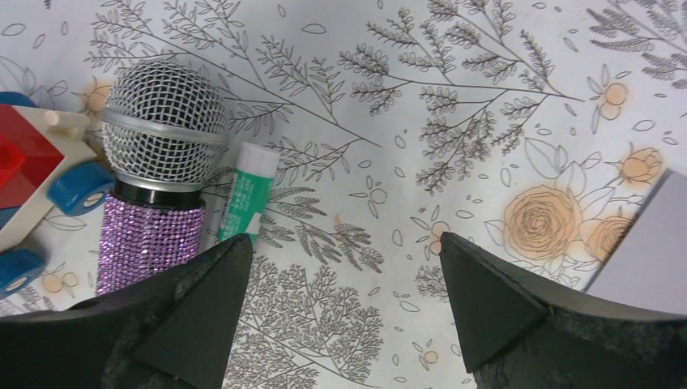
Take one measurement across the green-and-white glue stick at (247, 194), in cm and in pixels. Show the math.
Actual size ~ 1.8 cm
Edge pixels: (230, 190), (267, 200)
Size in pixels = sqrt((267 - 230)**2 + (200 - 190)**2) = 38 px
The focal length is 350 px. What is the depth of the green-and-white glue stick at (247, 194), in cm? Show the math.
Depth = focal length * actual size / size in pixels = 350 * 1.8 / 38 = 16.6 cm
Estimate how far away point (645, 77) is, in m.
0.168
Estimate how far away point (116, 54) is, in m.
0.175
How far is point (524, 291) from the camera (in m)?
0.084
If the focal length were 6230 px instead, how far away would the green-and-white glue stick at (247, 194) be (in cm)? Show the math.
Depth = focal length * actual size / size in pixels = 6230 * 1.8 / 38 = 295.1 cm
